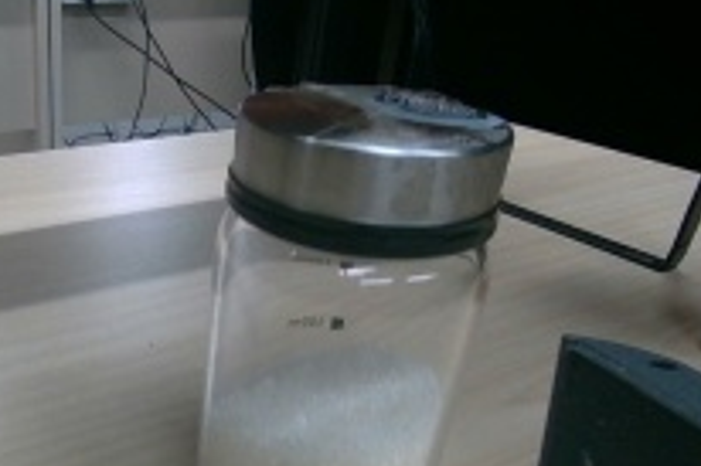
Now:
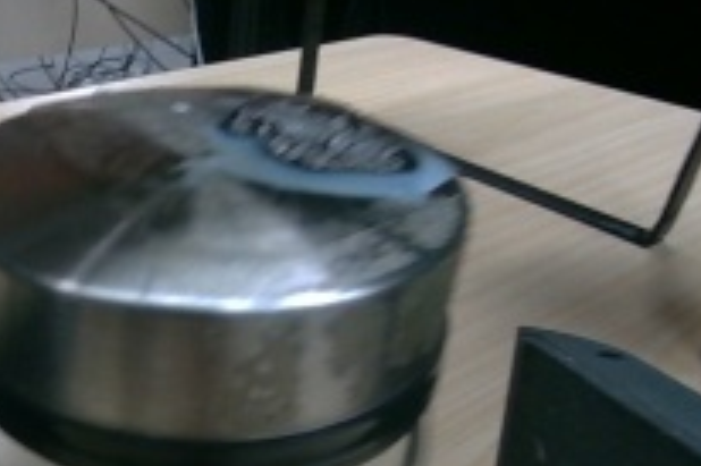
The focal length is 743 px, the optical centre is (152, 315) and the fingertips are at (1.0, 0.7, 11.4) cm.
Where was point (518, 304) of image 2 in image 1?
[549, 304]
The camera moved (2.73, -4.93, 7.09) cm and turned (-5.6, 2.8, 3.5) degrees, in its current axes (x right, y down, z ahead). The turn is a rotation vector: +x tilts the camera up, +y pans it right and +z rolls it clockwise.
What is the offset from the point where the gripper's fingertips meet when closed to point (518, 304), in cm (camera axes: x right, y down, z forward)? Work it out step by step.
In image 1: (549, 304)
Lens distortion: small
With the camera's turn undone = (549, 304) rotated by (5.6, -2.8, -3.5) degrees = (503, 209)
Shift in y = 209 − 304 = -95 px
Pixels from centre = 209 − 315 = -106 px
Depth = (focal length × move down − pixels from centre × move ahead) ÷ shift = (743 × (-4.93) − (-106) × 7.09) ÷ (-95) = (-3662.99 − (-751.54)) ÷ (-95) = -2911.45 ÷ (-95) = 30.6 cm
Right of the camera = (x − centre x) × depth ÷ focal length = (518 − 152) × 30.6 ÷ 743 = 15.1 cm
Down from the camera = (y − centre y) × depth ÷ focal length = (304 − 315) × 30.6 ÷ 743 = -0.5 cm
From the fingertips = (right, down, depth) − fingertips = (15.1, -0.5, 30.6) − (1.0, 0.7, 11.4) = (14.1, -1.2, 19.2) cm
Between the fingers? no
